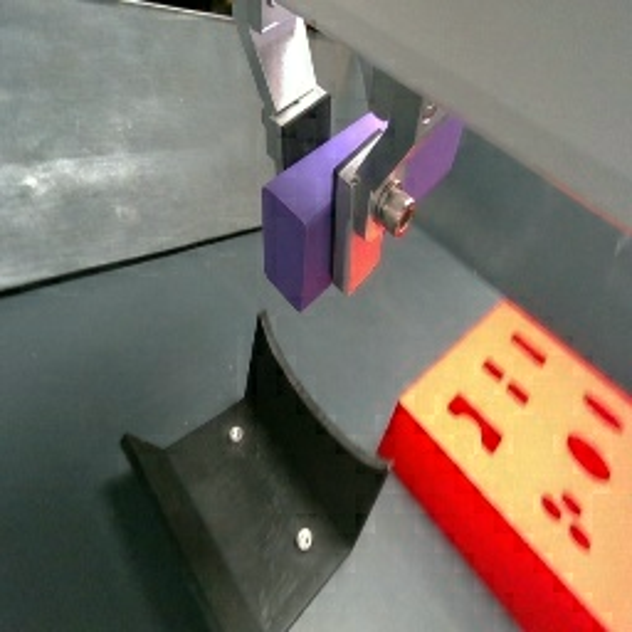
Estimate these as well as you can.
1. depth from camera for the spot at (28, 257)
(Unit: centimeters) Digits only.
32.4
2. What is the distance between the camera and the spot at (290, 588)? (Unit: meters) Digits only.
0.232
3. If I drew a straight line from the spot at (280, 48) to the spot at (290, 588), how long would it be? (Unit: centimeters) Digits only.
21.8
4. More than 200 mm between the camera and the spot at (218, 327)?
yes
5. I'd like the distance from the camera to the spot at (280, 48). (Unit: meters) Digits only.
0.130
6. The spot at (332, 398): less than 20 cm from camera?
no
